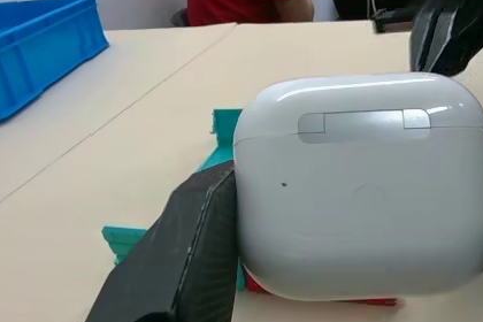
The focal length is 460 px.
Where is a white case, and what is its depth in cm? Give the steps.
Location: (366, 174)
Edges: (359, 76), (372, 297)
Size in pixels = √((372 − 359)² + (297 − 76)²) = 221 px
True size ≈ 4.3 cm
Distance = focal length × true size ÷ size in pixels = 460 × 4.3 ÷ 221 = 9.0 cm
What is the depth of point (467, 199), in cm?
8.4
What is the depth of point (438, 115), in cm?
8.7
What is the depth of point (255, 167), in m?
0.088
